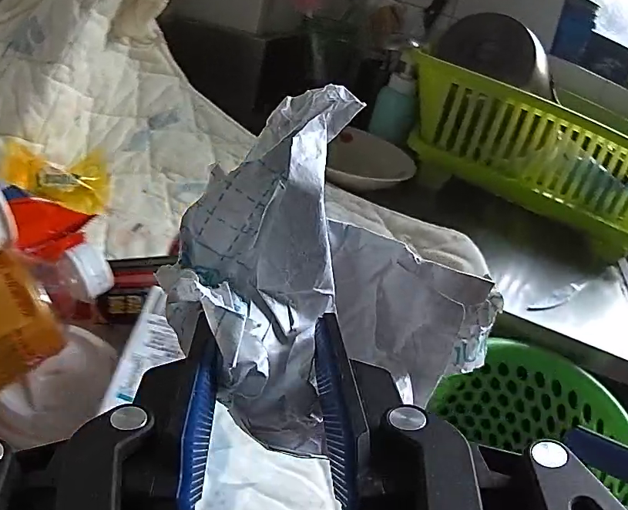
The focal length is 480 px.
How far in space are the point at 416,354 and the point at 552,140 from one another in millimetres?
504

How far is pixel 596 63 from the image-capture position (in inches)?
30.55

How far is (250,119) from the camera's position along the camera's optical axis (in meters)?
0.703

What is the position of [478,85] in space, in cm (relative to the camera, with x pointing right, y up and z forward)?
(21.1, 20.6, 54.4)

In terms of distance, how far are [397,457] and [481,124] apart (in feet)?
1.879

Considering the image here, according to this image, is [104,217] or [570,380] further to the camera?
[570,380]

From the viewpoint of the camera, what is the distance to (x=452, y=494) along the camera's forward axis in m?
0.062

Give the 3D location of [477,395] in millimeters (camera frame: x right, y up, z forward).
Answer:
(174, -150, 468)

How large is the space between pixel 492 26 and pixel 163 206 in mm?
494

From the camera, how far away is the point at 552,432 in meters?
0.455

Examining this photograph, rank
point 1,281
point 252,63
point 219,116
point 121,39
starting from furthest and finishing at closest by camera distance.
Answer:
point 252,63
point 219,116
point 121,39
point 1,281

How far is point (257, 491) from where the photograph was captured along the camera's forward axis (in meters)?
0.233

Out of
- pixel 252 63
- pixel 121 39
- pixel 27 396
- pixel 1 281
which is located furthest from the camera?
pixel 252 63

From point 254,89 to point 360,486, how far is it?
731 millimetres

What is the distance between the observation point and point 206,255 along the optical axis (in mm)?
125

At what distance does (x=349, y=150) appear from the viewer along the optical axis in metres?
0.669

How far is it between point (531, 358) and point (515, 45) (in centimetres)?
39.8

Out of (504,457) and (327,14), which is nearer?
(504,457)

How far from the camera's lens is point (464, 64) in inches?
22.82

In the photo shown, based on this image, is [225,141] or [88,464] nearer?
[88,464]

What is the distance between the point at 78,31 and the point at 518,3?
751mm

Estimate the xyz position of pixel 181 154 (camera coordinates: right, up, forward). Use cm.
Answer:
(-14.5, 11.0, 50.0)

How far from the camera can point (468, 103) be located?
22.27 inches
